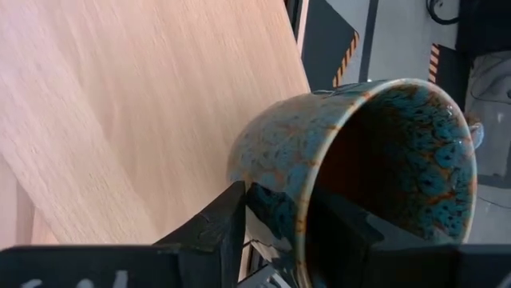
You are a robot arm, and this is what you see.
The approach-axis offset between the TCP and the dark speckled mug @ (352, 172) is 3.6 centimeters.
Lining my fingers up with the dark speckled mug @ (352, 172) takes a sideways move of 4.5 centimeters to the right.
